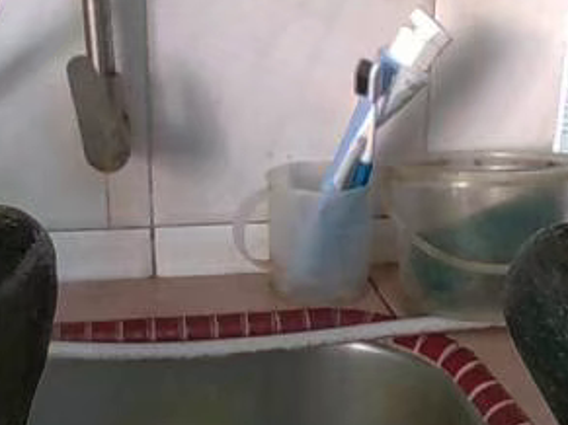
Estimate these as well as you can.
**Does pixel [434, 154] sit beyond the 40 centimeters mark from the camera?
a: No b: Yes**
b: Yes

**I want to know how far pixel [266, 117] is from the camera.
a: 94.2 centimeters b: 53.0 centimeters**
b: 53.0 centimeters

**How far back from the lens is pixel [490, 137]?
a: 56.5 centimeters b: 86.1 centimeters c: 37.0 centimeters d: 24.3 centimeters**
a: 56.5 centimeters

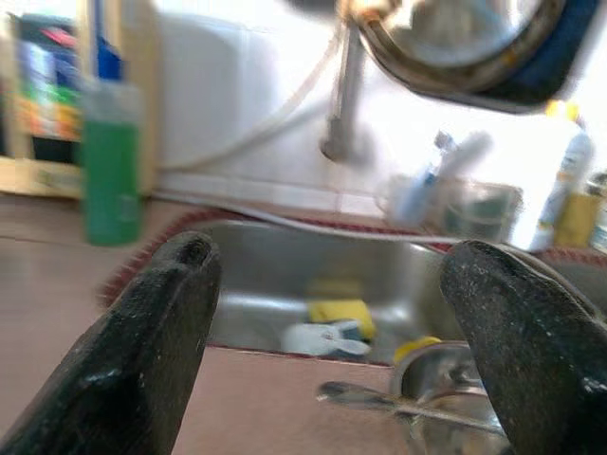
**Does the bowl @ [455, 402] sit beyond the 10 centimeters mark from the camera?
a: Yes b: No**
a: Yes

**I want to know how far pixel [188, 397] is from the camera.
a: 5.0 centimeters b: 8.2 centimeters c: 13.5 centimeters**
b: 8.2 centimeters

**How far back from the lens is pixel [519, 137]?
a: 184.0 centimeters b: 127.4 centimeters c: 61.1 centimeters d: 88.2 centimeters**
c: 61.1 centimeters

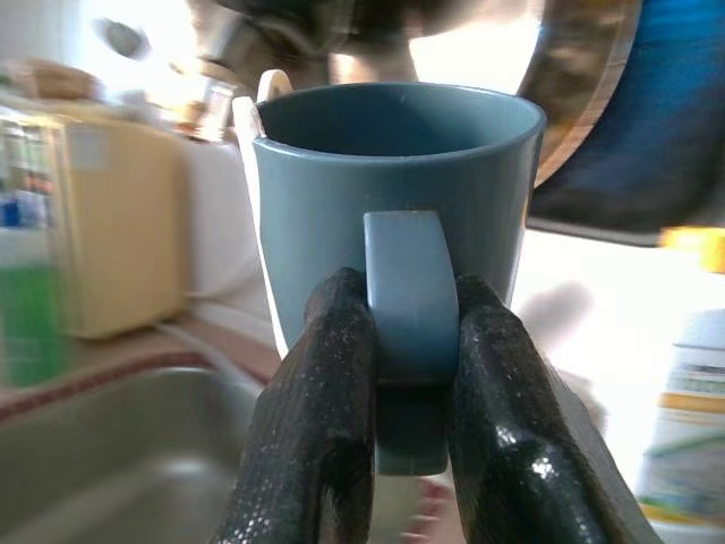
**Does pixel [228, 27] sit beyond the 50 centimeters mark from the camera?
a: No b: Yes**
a: No

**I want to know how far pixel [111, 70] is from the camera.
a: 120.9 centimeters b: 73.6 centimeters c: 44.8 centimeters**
b: 73.6 centimeters

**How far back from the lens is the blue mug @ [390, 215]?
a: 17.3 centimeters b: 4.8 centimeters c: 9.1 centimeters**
c: 9.1 centimeters

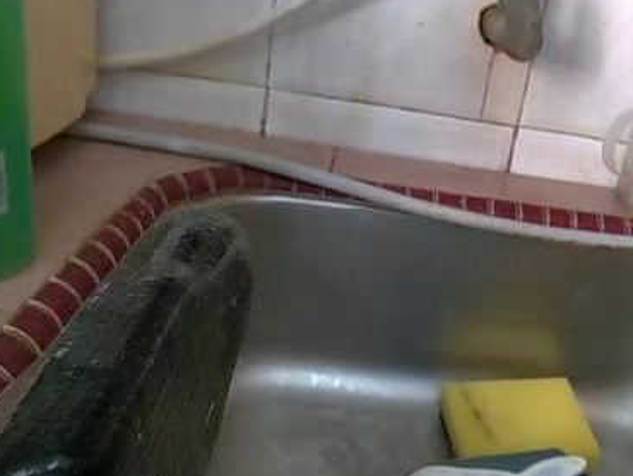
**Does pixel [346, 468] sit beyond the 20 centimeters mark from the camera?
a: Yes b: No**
a: Yes

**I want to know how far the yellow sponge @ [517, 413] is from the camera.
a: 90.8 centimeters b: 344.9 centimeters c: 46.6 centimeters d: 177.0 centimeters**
c: 46.6 centimeters

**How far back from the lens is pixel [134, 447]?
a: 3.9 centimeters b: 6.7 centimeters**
b: 6.7 centimeters

